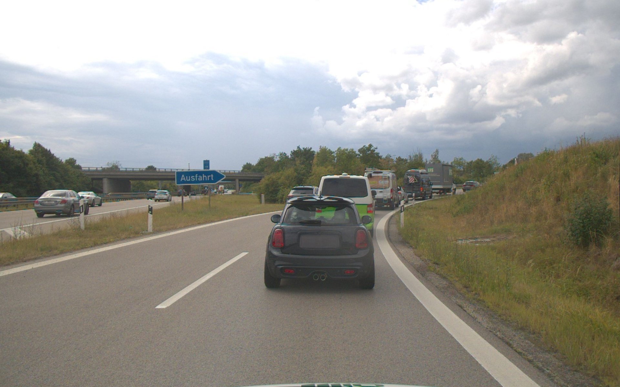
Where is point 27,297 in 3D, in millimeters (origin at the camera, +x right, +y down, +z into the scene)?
(-4037, 1441, 7320)

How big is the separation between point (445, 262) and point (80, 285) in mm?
7187

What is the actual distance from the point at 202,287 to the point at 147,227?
12.6 m

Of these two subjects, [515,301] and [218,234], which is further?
[218,234]

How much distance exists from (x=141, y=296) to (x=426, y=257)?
7020 mm

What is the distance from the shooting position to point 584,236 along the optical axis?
39.6 feet

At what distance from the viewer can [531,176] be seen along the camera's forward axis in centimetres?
2250

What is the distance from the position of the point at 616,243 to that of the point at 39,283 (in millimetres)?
11424

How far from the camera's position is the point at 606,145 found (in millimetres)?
17542

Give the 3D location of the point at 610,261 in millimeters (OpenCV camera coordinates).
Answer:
(6189, 1423, 10933)

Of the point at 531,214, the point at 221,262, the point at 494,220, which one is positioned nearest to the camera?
the point at 221,262

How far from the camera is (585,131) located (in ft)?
66.8

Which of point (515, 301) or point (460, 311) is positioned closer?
point (460, 311)

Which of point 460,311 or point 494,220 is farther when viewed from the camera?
point 494,220

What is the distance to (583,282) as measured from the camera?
962cm

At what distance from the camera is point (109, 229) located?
57.7 ft

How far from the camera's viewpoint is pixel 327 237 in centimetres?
789

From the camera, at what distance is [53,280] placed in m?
8.74

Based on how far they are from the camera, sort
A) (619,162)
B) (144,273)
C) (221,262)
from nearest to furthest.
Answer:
1. (144,273)
2. (221,262)
3. (619,162)

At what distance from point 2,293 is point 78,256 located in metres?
4.01

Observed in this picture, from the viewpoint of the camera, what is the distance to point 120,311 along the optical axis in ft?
21.6

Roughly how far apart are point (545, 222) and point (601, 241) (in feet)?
12.5

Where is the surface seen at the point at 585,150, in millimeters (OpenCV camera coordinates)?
(10223, -1434, 19670)
